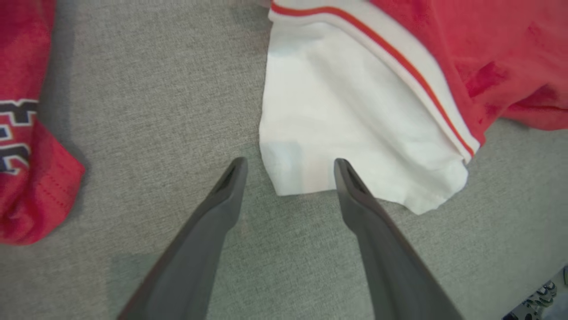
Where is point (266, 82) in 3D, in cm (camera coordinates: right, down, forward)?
(-1.0, -4.2, 12.9)

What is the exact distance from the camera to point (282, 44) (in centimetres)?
12.7

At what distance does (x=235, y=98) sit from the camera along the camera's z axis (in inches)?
4.94

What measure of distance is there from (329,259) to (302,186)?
4.8cm

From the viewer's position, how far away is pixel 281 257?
0.125 m

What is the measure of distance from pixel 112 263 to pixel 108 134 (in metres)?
0.068

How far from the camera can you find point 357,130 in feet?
0.435

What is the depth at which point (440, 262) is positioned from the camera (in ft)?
0.489

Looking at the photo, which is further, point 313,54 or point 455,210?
point 455,210

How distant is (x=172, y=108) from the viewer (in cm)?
11.9

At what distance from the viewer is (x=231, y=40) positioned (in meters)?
0.128

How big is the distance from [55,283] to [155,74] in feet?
0.403

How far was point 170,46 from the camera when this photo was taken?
12.2cm

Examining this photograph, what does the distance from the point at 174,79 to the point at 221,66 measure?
0.089ft

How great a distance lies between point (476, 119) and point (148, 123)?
19.4cm

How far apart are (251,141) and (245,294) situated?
87mm

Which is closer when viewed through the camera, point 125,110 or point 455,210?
point 125,110

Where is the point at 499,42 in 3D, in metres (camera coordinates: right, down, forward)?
(0.134, -0.068, 0.126)

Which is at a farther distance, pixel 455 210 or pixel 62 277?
pixel 455 210

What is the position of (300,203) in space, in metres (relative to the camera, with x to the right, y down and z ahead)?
(0.010, 0.030, 0.128)

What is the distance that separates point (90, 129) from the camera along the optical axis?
0.366 ft
